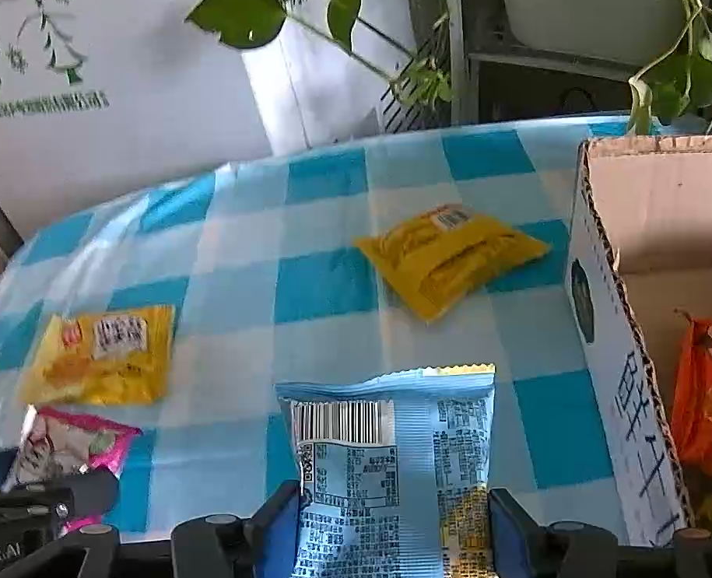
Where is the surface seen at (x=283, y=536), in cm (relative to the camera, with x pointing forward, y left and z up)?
(10.8, 1.5, -4.9)

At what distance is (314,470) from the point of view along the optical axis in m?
0.13

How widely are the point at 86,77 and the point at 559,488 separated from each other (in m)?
0.45

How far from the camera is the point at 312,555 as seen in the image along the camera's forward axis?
0.12 metres

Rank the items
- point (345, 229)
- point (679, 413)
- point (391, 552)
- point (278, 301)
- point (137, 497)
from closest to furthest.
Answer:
1. point (391, 552)
2. point (679, 413)
3. point (137, 497)
4. point (278, 301)
5. point (345, 229)

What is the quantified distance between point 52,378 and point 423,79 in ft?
0.88

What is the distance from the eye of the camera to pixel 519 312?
0.901 feet

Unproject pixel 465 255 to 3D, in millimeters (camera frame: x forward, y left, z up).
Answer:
(287, -55, 17)

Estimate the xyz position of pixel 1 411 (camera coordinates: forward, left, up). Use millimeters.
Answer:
(290, 211, -66)

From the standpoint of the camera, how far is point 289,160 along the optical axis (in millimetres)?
415

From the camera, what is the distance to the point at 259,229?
36.3 cm

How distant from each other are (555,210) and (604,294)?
0.456 feet

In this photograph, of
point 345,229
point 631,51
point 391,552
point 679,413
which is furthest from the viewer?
point 631,51

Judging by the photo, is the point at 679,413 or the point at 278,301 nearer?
the point at 679,413

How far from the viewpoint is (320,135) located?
0.46 metres

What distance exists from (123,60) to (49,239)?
15.0cm

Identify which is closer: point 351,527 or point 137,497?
point 351,527

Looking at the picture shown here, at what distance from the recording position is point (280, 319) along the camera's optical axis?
30.0 centimetres

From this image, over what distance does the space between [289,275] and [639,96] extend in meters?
0.22

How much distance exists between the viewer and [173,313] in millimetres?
315

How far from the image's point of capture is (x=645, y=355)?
0.544ft

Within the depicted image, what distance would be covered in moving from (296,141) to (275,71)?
6.1cm
